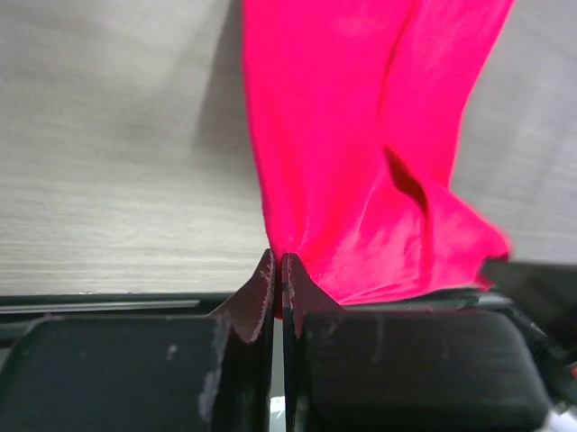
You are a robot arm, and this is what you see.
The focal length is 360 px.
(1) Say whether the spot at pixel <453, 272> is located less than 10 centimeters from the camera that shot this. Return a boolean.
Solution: False
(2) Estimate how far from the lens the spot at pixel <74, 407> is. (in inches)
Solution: 1.1 inches.
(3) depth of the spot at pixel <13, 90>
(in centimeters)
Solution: 18.1 centimeters.
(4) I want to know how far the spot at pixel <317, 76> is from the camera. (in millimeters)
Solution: 235 millimeters.
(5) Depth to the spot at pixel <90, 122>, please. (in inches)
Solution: 7.9 inches.
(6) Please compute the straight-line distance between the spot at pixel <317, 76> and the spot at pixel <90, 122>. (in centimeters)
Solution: 14.3 centimeters.
